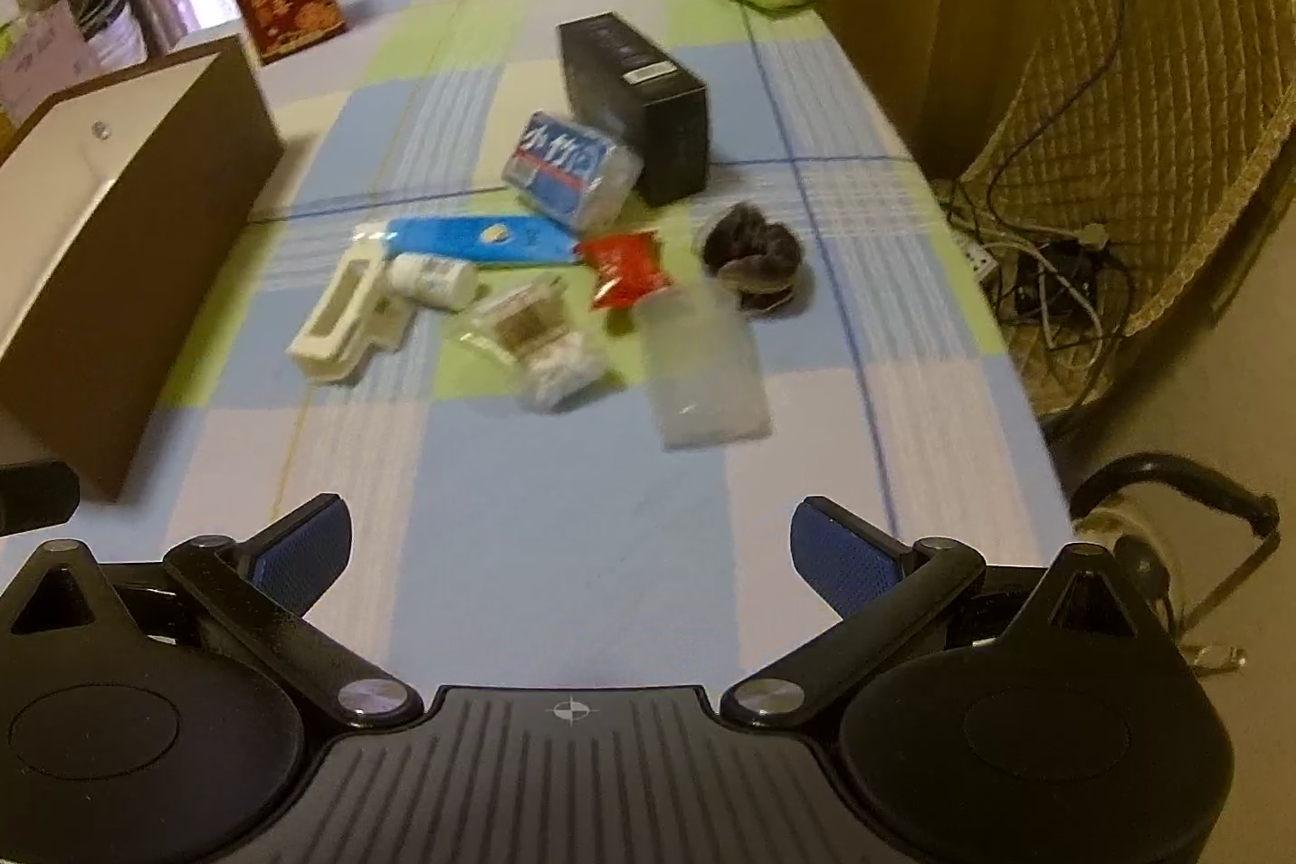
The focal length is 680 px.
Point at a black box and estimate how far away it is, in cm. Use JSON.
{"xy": [629, 90], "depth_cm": 36.5}
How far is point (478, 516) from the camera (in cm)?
29.6
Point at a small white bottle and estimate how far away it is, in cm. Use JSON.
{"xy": [443, 282], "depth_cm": 36.5}
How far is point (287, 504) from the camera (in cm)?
31.2
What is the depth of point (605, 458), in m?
0.305
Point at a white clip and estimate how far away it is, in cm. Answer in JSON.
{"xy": [357, 315], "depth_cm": 35.6}
